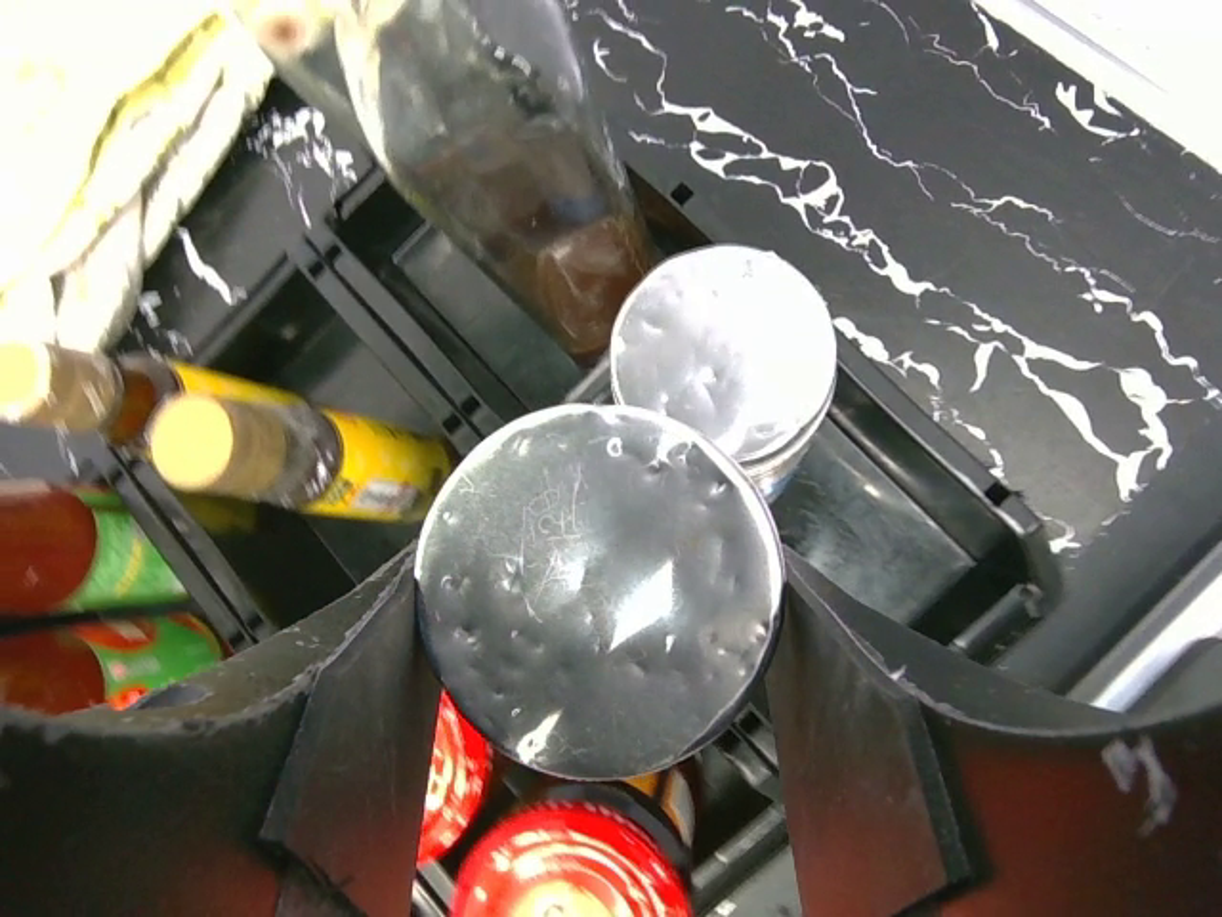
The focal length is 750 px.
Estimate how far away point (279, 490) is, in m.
0.24
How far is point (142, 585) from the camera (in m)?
0.33
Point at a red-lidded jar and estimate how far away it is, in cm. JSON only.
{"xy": [566, 858], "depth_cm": 19.7}
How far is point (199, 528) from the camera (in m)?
0.30
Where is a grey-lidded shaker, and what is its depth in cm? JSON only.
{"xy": [600, 572], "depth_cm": 11.2}
